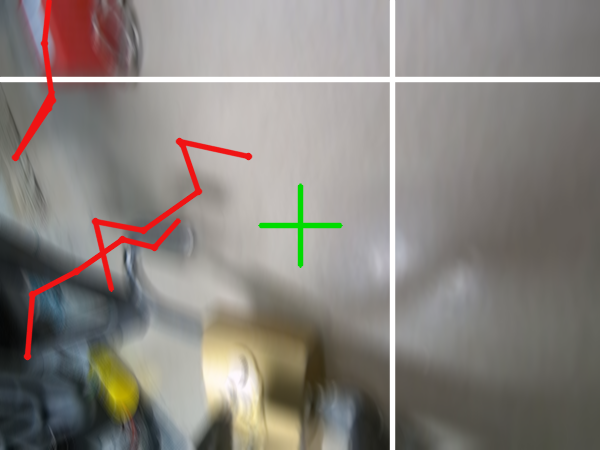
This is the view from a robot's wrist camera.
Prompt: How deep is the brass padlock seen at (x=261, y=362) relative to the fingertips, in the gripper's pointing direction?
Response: 1.3 cm

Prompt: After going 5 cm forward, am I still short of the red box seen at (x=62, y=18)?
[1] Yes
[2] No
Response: 1

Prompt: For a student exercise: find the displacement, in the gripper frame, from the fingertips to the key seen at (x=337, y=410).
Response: Right by 1.5 cm / up by 0.3 cm / forward by 0.5 cm

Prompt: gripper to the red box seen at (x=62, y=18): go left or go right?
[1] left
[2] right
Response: 1

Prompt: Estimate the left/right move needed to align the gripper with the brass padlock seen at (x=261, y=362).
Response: Left by 0.9 cm

